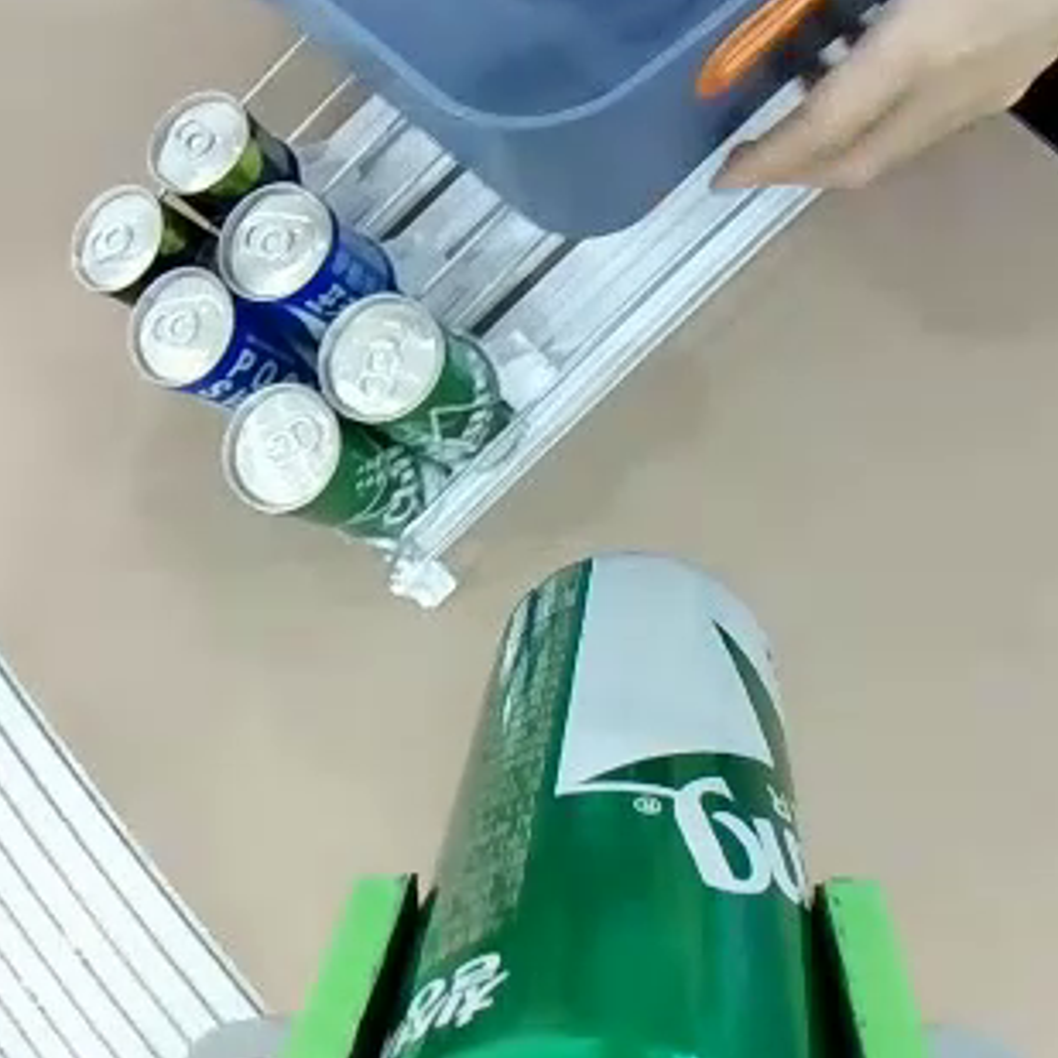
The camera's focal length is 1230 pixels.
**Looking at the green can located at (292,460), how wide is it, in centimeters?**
4.2

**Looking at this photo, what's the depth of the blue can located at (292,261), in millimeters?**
482

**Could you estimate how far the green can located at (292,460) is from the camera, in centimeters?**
47.5

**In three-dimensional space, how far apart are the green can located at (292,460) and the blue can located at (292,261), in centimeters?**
8.3

